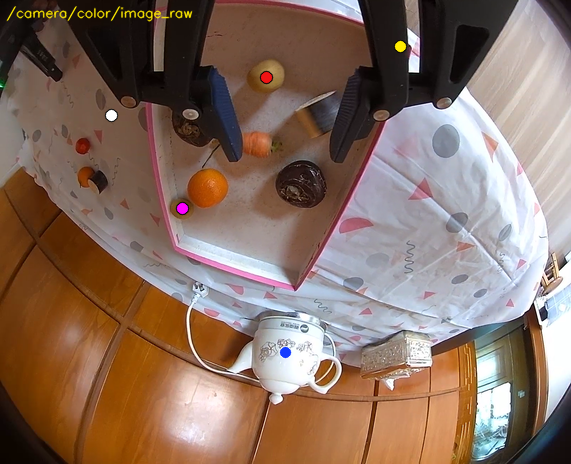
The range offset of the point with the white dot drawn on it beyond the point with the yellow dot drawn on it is 6 inches.
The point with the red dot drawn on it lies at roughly 5 inches from the camera.
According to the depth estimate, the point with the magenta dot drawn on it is 10 inches from the camera.
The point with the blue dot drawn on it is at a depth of 14 inches.
